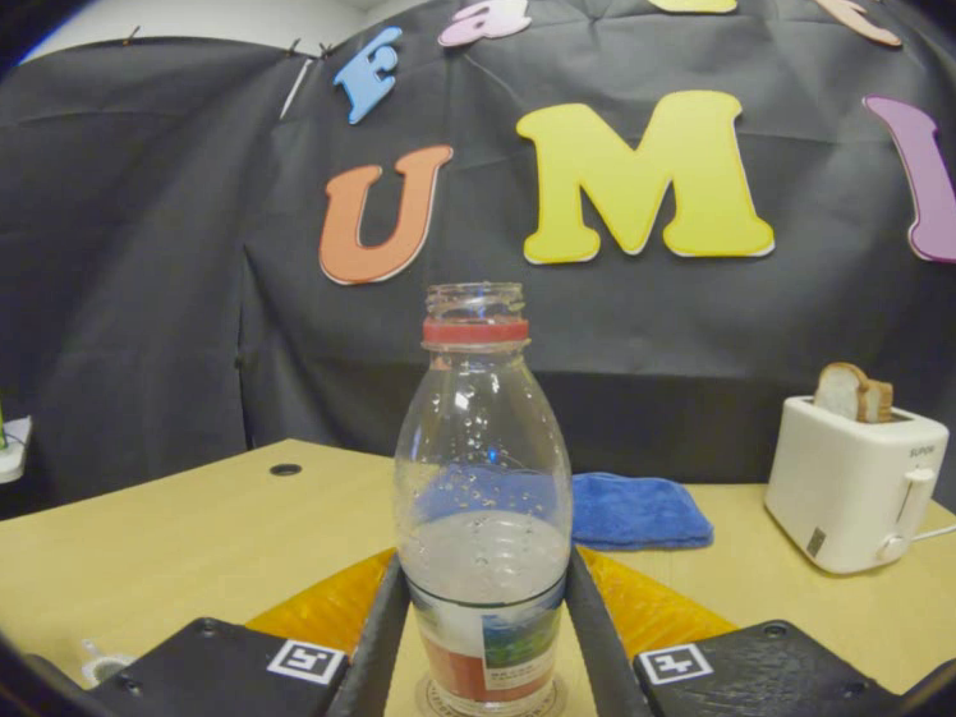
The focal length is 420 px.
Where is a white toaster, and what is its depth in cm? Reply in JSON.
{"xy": [828, 467], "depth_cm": 29.9}
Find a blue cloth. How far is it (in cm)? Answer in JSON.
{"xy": [635, 511], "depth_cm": 41.2}
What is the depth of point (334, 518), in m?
0.455
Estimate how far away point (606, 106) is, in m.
0.478
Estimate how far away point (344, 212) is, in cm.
70.3
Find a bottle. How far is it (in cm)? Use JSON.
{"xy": [482, 463], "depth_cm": 11.2}
